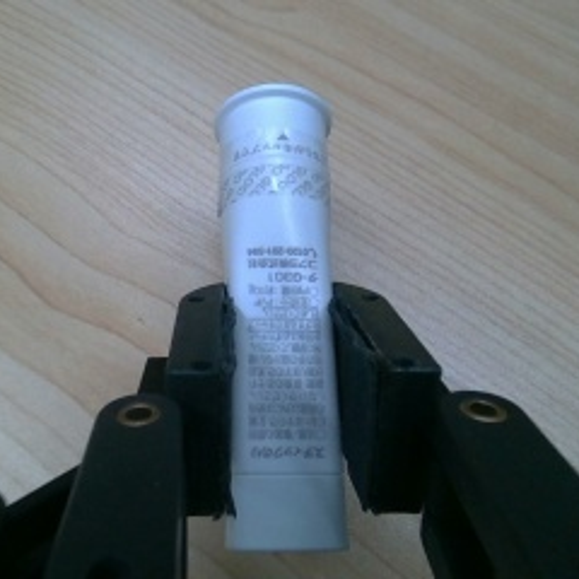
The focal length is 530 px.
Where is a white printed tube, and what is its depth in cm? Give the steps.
Position in the image: (273, 117)
Endpoints: (273, 85), (287, 548)
Span in pixels = √((287 - 273)² + (548 - 85)²) = 463 px
Physical span ≈ 7.2 cm
Depth = focal length · physical span / span in pixels = 530 · 7.2 / 463 = 8.2 cm
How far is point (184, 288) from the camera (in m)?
0.14
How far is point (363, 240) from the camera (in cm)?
14.2
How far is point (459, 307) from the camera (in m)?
0.13
